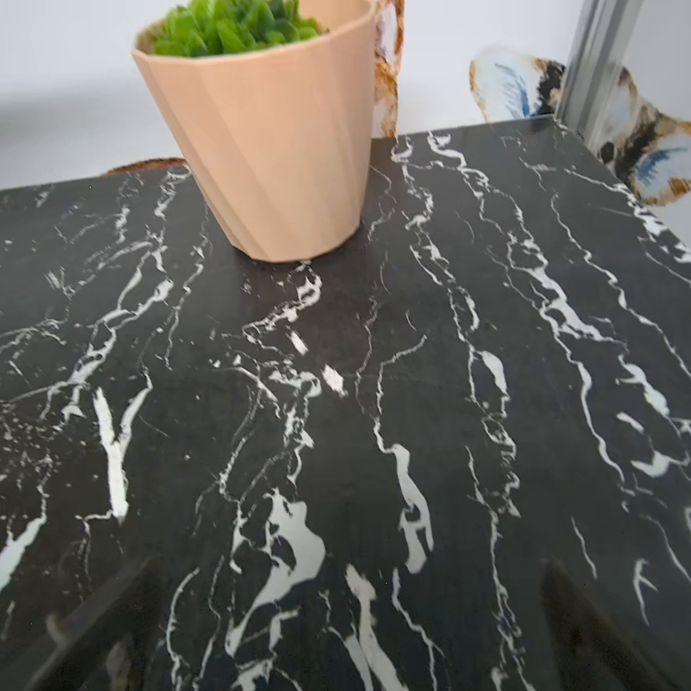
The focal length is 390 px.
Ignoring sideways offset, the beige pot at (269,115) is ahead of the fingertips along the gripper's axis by sixteen centimetres.
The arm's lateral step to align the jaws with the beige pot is four centimetres left.
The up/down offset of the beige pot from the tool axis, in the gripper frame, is ten centimetres up.
